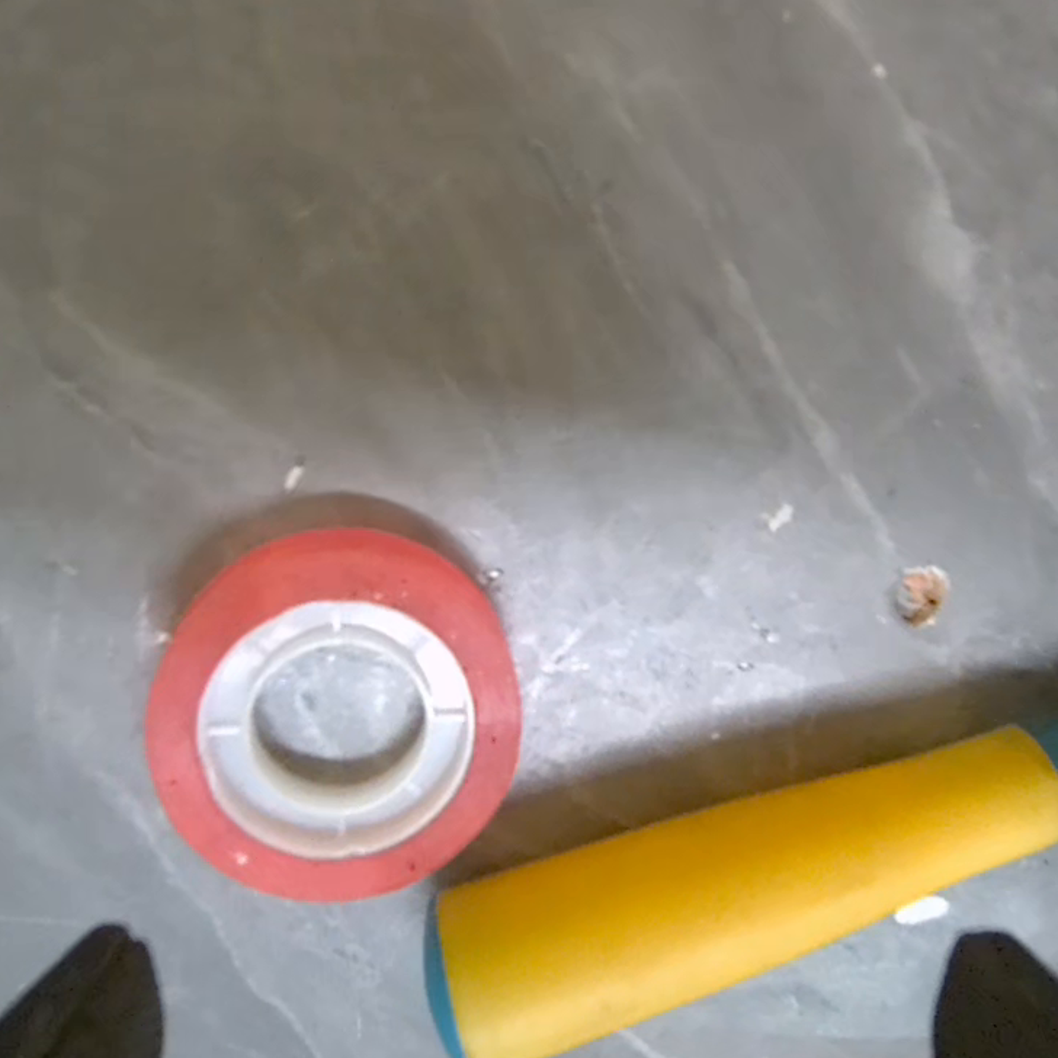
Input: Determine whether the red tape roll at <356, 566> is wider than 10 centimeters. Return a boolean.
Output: False
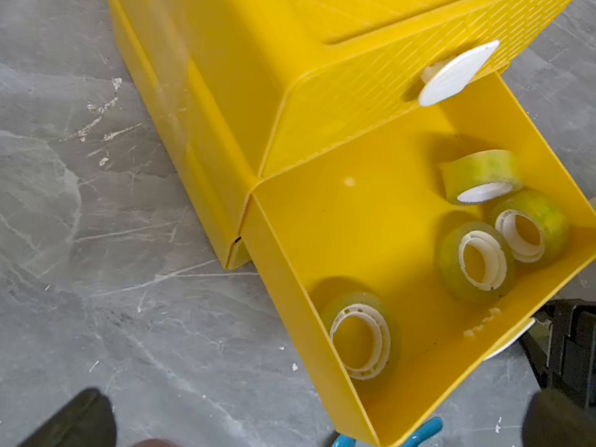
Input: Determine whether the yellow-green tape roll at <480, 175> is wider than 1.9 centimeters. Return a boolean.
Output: True
